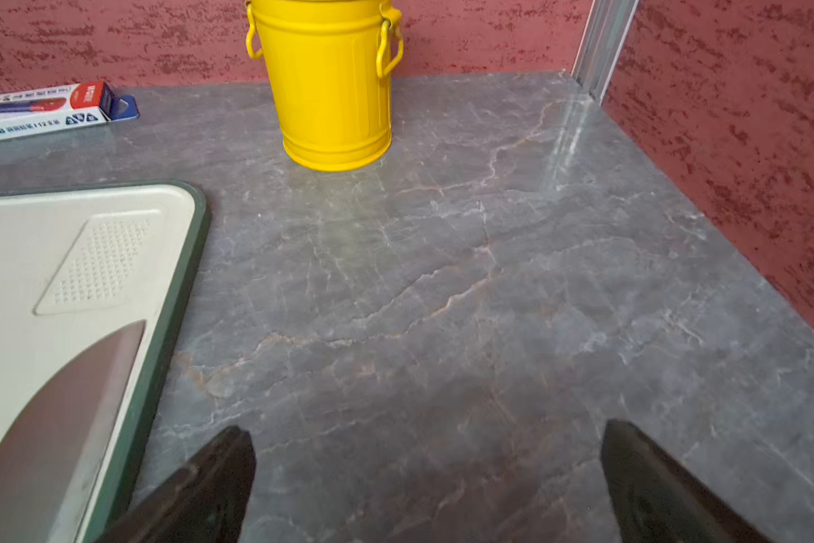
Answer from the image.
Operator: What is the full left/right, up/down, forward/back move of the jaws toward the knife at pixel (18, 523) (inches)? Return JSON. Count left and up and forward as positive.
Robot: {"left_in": 5.9, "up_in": -2.4, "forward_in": 0.6}
